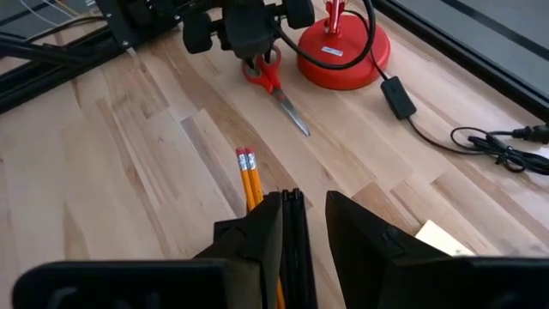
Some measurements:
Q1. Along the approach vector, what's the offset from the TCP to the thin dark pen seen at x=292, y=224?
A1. 121 millimeters

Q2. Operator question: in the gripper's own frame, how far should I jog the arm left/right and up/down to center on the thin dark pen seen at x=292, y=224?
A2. 1 millimeter right / 93 millimeters down

